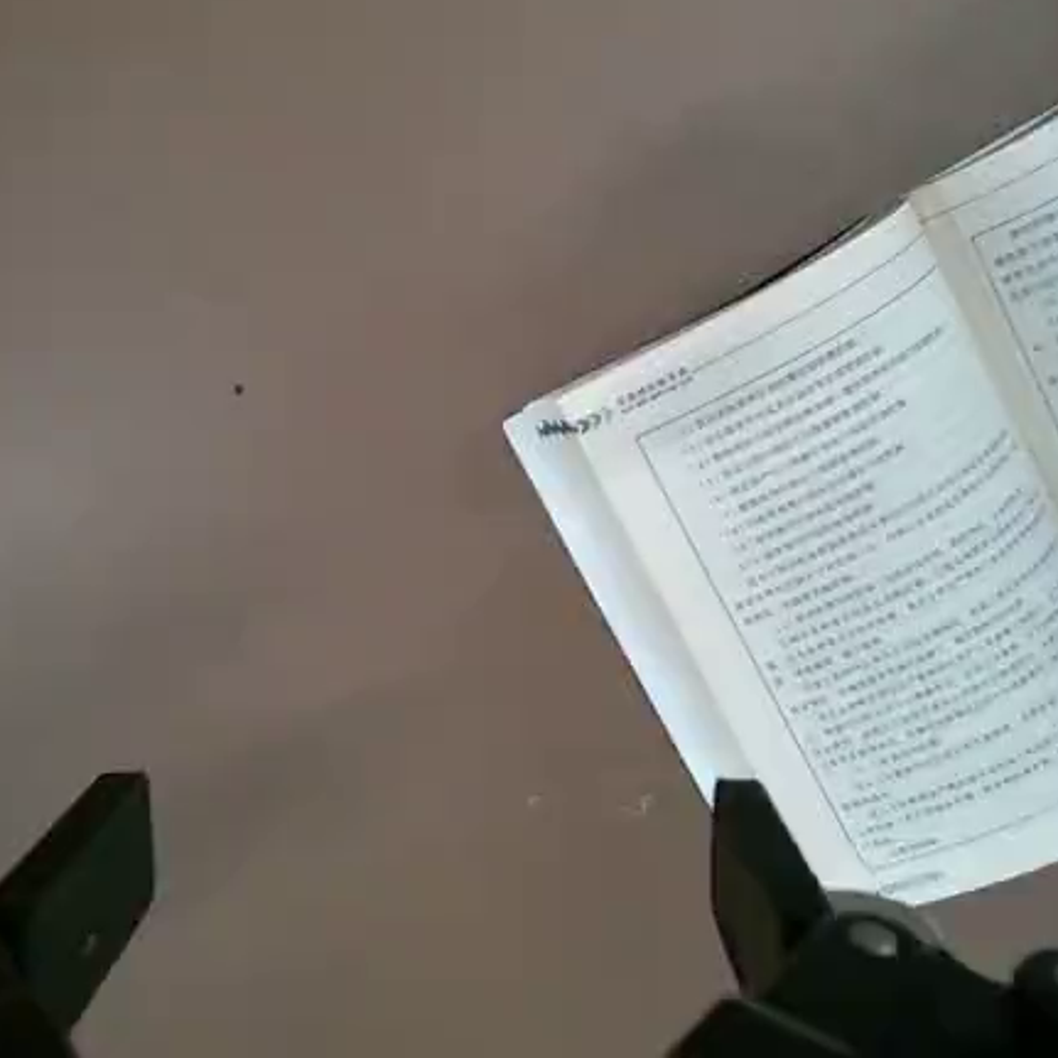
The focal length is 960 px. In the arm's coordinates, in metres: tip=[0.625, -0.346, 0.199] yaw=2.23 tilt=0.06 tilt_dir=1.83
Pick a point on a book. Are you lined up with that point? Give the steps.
Book: pixel (911, 524)
Spot straight below the gripper: (445, 537)
Gap right in the image ≈ 0.158 m
Gap up in the image ≈ 0.010 m
Image right, in the arm's axes = (cos(yaw), sin(yaw)) = (cos(2.23), sin(2.23)) = (-0.612, 0.790)
Image up, in the arm's axes = (-sin(yaw), cos(yaw)) = (-0.790, -0.612)
Move = gap right × image right + gap up × image up = 0.158 × (-0.612, 0.790) + 0.010 × (-0.790, -0.612) = (-0.105, 0.119) m
Target = tip + move = (0.625, -0.346) + (-0.105, 0.119) = (0.520, -0.227) m
Length of the move = √((-0.105)² + 0.119²) = 0.159 m
Lined up (within 0.02 m)? 0.159 ≥ 0.02, so no
